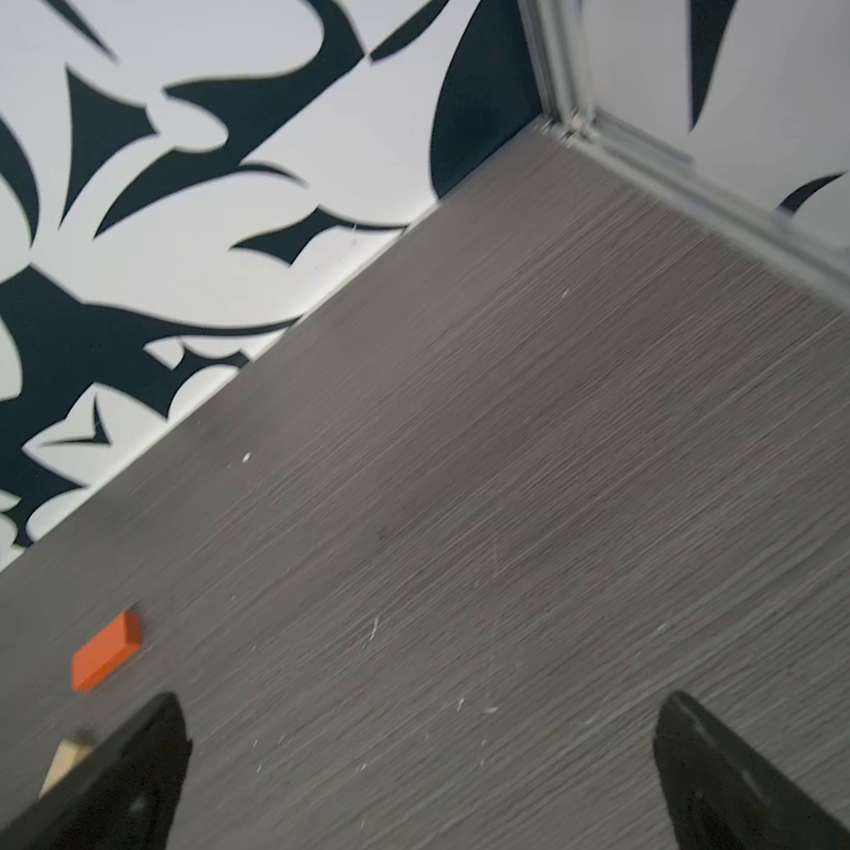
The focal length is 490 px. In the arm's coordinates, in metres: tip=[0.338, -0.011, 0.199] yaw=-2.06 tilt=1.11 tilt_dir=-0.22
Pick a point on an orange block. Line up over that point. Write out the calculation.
Orange block: pixel (114, 643)
Going straight down, the gripper lands at: (617, 755)
Gap right in the image: about -0.387 m
Gap up in the image: about 0.075 m
Image right, in the arm's axes = (cos(yaw), sin(yaw)) = (cos(-2.06), sin(-2.06)) = (-0.470, -0.883)
Image up, in the arm's axes = (-sin(yaw), cos(yaw)) = (0.883, -0.470)
Move = gap right * image right + gap up * image up = -0.387 * (-0.470, -0.883) + 0.075 * (0.883, -0.470) = (0.248, 0.306) m
Target = tip + move = (0.338, -0.011) + (0.248, 0.306) = (0.586, 0.295) m
Length of the move = sqrt(0.248^2 + 0.306^2) = 0.394 m
Lined up to begin with (within 0.02 m)? 0.394 >= 0.02, so no
